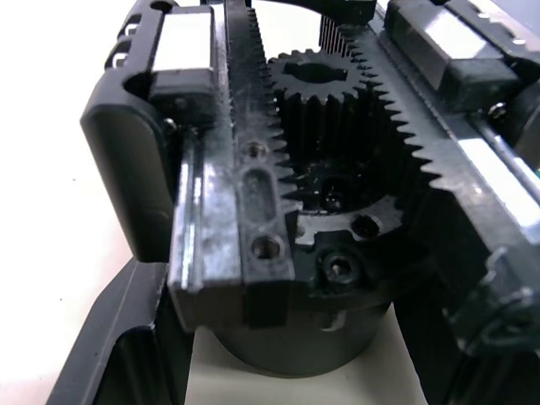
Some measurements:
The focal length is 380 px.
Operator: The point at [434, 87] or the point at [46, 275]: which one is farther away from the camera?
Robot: the point at [46, 275]
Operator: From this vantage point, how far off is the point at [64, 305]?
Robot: approx. 9.0 centimetres
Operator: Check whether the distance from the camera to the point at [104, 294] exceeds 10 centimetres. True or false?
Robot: false
